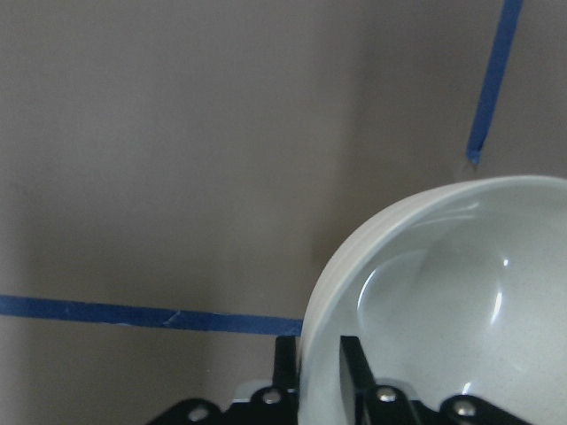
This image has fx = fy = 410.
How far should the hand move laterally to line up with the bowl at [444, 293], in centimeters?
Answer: It comes to 6.4 centimeters right.
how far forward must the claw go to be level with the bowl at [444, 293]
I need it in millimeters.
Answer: The bowl at [444, 293]: 42 millimeters.
